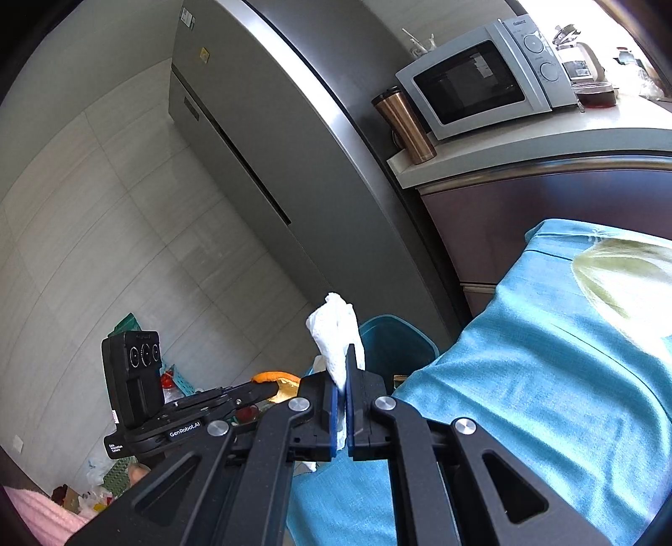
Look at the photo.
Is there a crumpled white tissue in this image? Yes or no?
yes
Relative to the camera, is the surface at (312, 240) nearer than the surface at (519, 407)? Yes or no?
no
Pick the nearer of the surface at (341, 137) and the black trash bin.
This photo doesn't show any black trash bin.
